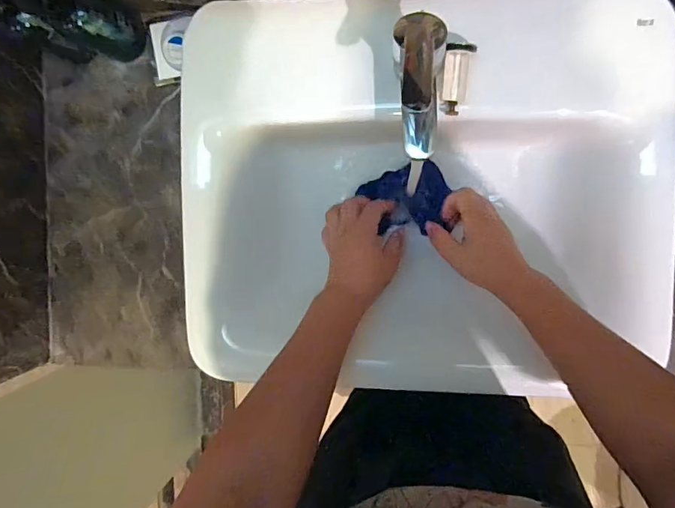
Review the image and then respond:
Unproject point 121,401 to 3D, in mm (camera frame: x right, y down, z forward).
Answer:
(-388, 263, 838)

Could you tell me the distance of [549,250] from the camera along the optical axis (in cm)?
51.7

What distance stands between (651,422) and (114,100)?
2.354 ft

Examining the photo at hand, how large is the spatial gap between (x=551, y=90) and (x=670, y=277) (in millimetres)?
239

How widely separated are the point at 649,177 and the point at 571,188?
0.079m

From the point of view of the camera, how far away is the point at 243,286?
550mm

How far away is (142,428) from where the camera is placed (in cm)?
87.3

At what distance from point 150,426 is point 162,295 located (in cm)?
38.6

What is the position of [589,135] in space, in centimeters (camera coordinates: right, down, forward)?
(28.2, -13.3, 45.5)

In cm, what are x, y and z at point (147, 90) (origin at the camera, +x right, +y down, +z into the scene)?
(-26.4, -23.0, 60.5)

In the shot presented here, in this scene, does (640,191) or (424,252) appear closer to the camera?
(640,191)

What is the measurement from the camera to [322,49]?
1.531 feet

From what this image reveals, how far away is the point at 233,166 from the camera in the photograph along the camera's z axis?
506 millimetres

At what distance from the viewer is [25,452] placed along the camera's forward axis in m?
0.706

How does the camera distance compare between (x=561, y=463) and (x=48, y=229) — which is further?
(x=48, y=229)

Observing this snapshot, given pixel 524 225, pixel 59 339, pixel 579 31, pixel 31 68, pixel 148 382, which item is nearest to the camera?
pixel 579 31

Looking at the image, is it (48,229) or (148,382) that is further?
(148,382)

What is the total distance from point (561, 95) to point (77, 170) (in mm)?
650

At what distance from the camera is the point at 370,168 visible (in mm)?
584

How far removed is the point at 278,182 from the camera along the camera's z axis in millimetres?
541

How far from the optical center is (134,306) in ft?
2.123

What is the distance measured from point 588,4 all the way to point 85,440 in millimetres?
959

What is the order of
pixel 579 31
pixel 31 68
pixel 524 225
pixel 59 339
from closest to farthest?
pixel 579 31, pixel 524 225, pixel 31 68, pixel 59 339
